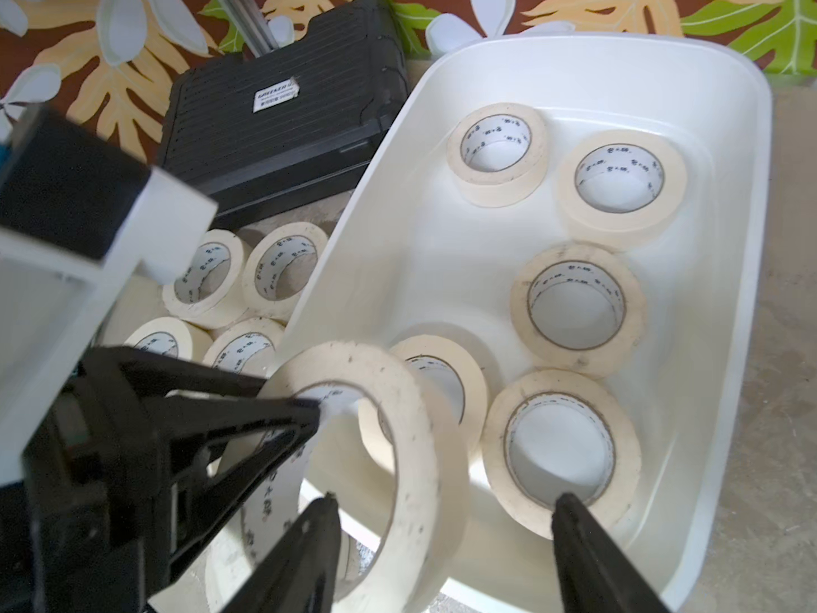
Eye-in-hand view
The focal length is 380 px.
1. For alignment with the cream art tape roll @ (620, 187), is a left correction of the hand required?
Nope.
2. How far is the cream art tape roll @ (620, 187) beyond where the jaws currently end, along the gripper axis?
35.4 centimeters.
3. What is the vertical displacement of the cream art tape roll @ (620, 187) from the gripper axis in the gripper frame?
Up: 1.0 centimeters.
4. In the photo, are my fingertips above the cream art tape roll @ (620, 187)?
Nope.
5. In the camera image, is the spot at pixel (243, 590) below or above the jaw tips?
Below.
